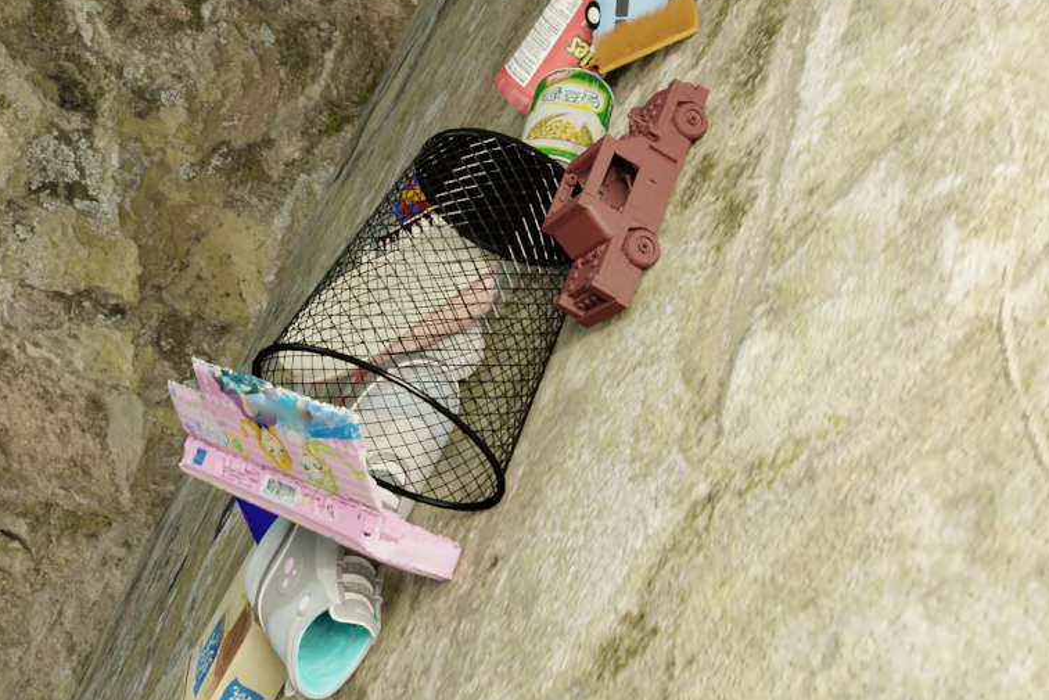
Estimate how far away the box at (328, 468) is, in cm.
87.1
